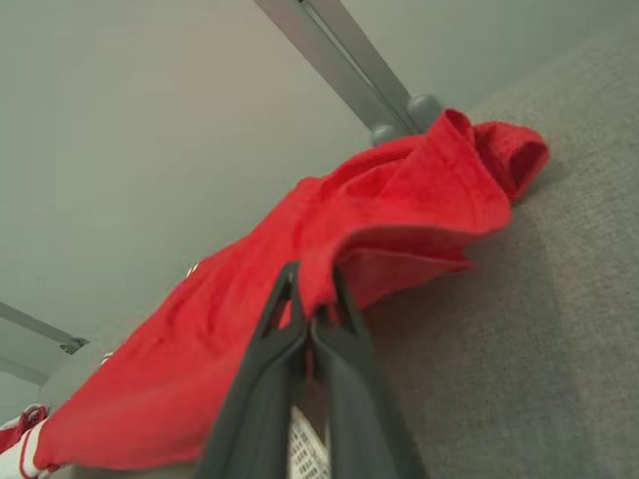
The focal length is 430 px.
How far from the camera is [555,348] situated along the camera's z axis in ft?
0.528

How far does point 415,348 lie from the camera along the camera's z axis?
0.650 feet

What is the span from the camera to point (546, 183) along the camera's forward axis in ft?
0.679

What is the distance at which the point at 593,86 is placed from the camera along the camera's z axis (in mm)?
226

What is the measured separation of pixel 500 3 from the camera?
48.2 centimetres

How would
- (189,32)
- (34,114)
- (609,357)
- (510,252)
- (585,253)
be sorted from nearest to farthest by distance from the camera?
(609,357) → (585,253) → (510,252) → (189,32) → (34,114)

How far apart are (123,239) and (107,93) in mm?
294

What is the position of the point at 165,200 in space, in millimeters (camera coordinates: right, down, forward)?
(-255, -65, 704)

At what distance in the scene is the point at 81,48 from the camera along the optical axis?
1.714 feet

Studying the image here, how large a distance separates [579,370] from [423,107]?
0.480 m

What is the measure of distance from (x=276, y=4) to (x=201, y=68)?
12.6cm

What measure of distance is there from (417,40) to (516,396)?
46.4 cm

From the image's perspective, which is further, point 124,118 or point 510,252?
point 124,118

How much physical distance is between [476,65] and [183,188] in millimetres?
458

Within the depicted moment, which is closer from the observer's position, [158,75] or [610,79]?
[610,79]

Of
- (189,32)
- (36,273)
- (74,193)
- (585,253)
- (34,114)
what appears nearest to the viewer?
(585,253)

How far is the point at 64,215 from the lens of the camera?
2.398 ft

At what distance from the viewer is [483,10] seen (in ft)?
1.598

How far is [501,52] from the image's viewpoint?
0.522 m

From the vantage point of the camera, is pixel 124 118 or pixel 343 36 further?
pixel 124 118

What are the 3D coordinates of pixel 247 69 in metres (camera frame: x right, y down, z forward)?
(-0.091, -0.217, 0.543)

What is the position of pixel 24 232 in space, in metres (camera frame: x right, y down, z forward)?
(-0.546, -0.012, 0.762)

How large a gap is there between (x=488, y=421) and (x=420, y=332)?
1.98 inches
